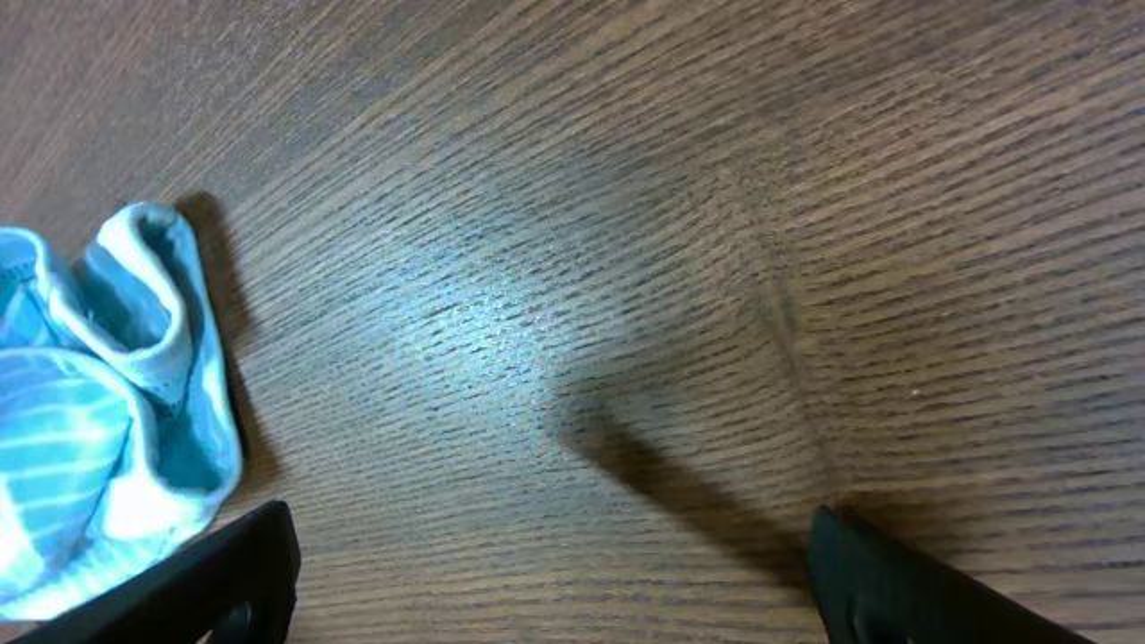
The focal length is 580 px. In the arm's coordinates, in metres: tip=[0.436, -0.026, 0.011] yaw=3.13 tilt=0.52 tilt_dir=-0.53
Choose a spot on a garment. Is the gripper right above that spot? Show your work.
Garment: at (120, 455)
Where the gripper would land: (618, 478)
Error right in the image ≈ -0.151 m
Error up in the image ≈ -0.020 m (measured in the arm's xy plane; from this camera angle, the point appears above the landing spot)
Image right, in the arm's axes = (cos(yaw), sin(yaw)) = (cos(3.13), sin(3.13)) = (-1.000, 0.012)
Image up, in the arm's axes = (-sin(yaw), cos(yaw)) = (-0.012, -1.000)
Move = error right × image right + error up × image up = -0.151 × (-1.000, 0.012) + (-0.020) × (-0.012, -1.000) = (0.151, 0.018) m
Target = tip + move = (0.436, -0.026) + (0.151, 0.018) = (0.587, -0.008) m
Distance to move = √(0.151² + 0.018²) = 0.152 m
Lined up (within 0.02 m)? 0.152 ≥ 0.02, so no
